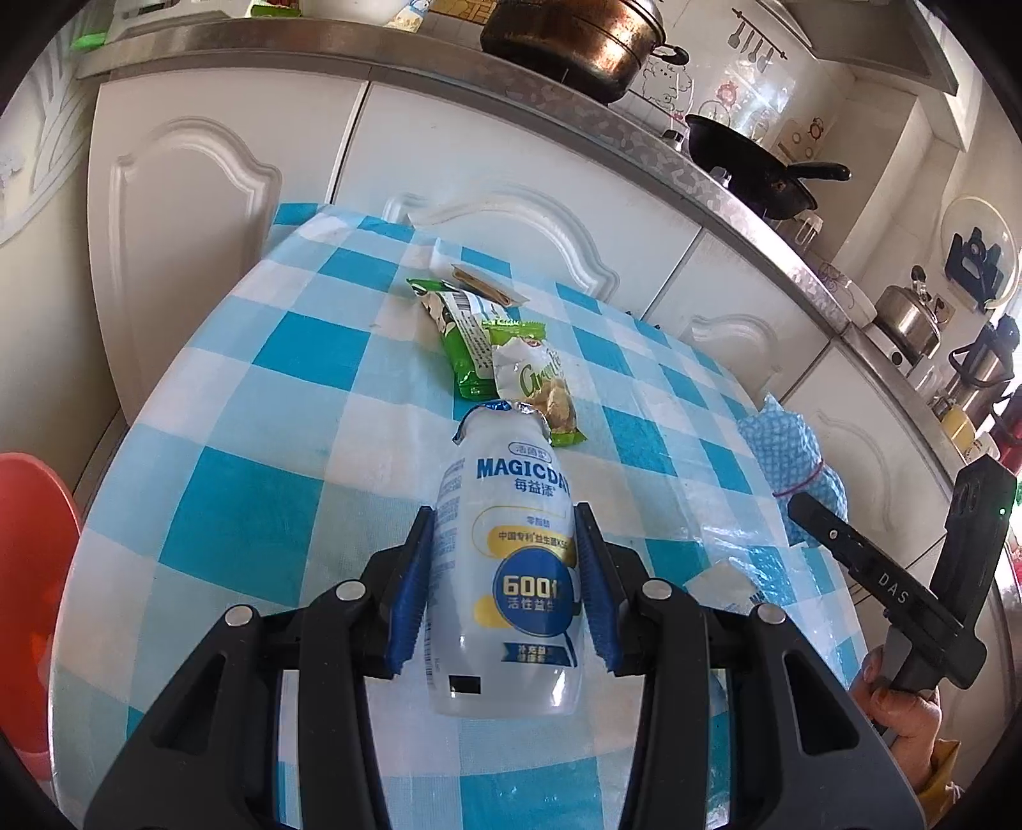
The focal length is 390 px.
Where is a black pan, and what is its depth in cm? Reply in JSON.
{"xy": [764, 182], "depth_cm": 48.0}
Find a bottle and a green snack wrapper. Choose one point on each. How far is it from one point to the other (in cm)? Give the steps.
Bottle: at (505, 592), depth ≈ 8.2 cm
Green snack wrapper: at (459, 312), depth ≈ 24.9 cm
Offset in the image plane ≈ 11.2 cm
Depth offset = 24.9 - 8.2 = 16.7 cm
Total distance = √(offset in the image plane² + depth offset²) = √(11.2² + 16.7²) = 20.1 cm
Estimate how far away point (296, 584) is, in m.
0.113
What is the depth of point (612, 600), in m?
0.073
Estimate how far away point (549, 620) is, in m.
0.080
